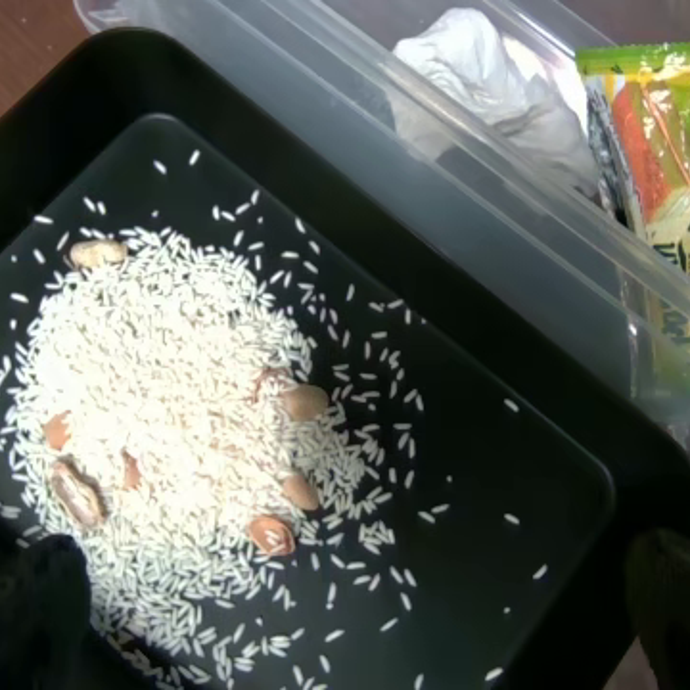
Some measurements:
How far is the shallow black rectangular tub located at <568, 462> beyond where the jaws currently end, along the gripper axis?
Answer: 12.9 cm
Left of the end effector or right of it, where's the shallow black rectangular tub located at <568, 462>?
Answer: right
